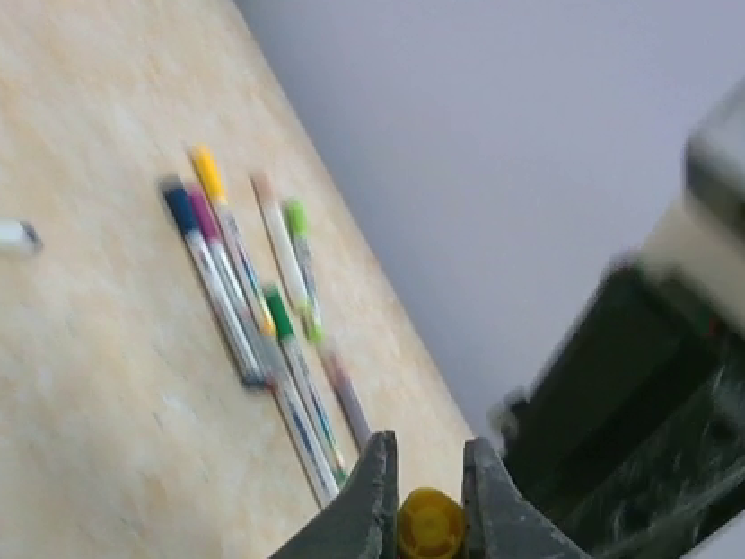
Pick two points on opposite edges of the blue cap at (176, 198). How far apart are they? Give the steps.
True size ≈ 3.5 cm
Edge pixels: (167, 180), (192, 230)
Apparent size = √((192 - 167)² + (230 - 180)²) = 56 px
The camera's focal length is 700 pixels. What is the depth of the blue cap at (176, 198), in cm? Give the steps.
Depth = focal length × true size / apparent size = 700 × 3.5 / 56 = 43.8 cm
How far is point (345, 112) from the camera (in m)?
0.745
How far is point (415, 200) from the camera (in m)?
0.743
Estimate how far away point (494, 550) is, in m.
0.085
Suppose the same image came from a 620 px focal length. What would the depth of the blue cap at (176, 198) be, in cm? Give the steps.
Depth = focal length × true size / apparent size = 620 × 3.5 / 56 = 38.8 cm
